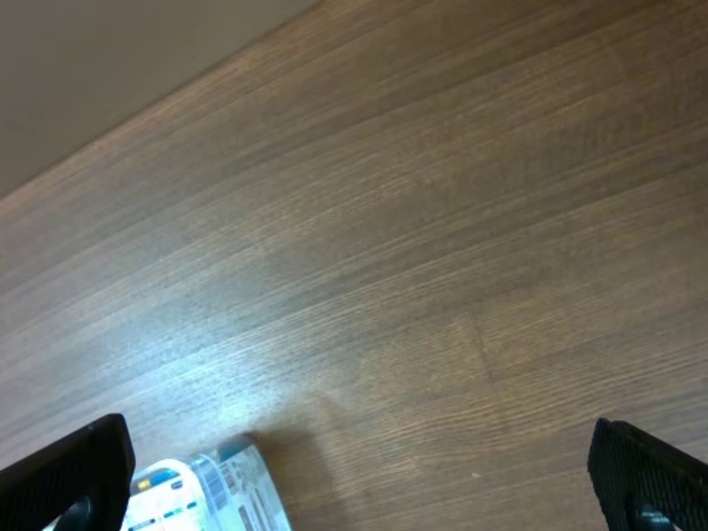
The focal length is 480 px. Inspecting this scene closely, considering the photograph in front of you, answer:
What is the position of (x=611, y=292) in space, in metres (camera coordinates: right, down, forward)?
(0.180, 0.019, 0.326)

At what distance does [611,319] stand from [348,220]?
0.682 ft

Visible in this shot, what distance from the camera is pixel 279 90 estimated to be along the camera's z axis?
415 millimetres

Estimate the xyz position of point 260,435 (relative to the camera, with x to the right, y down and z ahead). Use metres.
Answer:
(-0.077, 0.142, 0.402)

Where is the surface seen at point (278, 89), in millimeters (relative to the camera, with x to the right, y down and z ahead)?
(-65, -153, 416)

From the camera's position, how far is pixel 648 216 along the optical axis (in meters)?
0.322

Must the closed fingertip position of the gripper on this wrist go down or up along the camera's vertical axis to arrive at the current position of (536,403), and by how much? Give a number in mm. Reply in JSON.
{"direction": "down", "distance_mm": 64}

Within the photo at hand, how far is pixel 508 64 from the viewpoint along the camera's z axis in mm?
357

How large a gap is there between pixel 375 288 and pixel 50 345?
33.3 centimetres

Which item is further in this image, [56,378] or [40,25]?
[56,378]

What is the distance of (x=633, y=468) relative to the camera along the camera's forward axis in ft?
0.258

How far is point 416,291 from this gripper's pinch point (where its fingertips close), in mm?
278

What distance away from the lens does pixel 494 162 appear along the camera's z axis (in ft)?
1.167

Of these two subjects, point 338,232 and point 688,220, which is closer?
point 688,220

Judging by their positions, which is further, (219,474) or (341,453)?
(341,453)

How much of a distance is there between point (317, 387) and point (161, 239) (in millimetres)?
199

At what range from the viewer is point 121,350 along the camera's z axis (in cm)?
45.0

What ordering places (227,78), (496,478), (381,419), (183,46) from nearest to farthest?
(496,478) → (381,419) → (183,46) → (227,78)

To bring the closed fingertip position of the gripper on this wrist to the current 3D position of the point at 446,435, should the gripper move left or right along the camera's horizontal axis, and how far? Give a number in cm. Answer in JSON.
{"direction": "right", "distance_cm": 6.6}

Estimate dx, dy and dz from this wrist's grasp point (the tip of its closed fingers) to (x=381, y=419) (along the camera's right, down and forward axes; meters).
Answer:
(0.018, 0.085, 0.276)

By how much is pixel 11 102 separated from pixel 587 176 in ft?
1.452

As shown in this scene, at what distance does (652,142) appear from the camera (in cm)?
32.3

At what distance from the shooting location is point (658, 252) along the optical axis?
0.318 metres

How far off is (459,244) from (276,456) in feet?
0.747

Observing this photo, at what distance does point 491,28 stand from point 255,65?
202 millimetres

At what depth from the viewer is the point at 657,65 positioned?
0.325 m

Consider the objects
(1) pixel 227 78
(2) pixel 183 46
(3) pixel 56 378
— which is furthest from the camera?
(3) pixel 56 378
